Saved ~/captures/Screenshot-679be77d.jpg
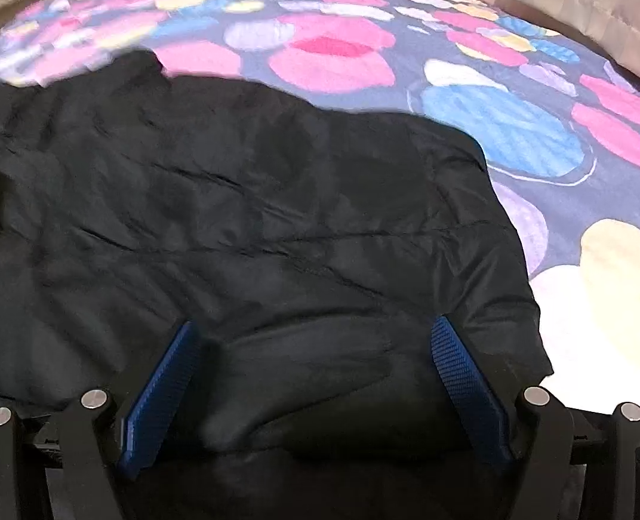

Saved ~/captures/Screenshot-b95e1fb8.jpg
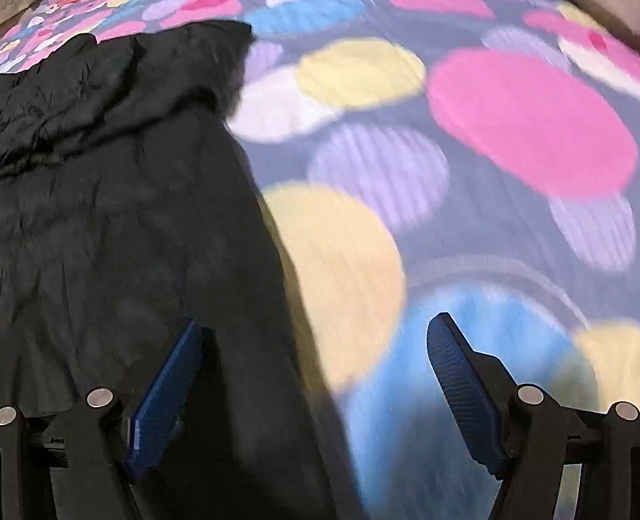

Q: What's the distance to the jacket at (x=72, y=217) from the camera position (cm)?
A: 15.8
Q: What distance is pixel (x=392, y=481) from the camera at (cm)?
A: 11.1
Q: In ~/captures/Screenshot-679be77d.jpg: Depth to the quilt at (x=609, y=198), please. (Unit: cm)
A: 19.9
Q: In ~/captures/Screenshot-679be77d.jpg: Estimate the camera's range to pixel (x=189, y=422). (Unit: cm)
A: 9.6
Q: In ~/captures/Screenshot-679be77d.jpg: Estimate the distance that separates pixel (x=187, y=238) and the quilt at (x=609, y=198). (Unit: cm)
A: 26.9
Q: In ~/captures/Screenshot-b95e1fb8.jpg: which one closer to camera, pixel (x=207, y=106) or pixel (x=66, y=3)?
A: pixel (x=207, y=106)
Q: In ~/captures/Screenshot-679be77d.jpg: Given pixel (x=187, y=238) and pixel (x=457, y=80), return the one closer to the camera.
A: pixel (x=187, y=238)
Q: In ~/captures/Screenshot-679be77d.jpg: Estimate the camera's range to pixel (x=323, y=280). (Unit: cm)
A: 12.9
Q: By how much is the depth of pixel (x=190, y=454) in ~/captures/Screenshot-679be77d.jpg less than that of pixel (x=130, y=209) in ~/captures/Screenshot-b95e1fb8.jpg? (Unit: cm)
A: 6.6
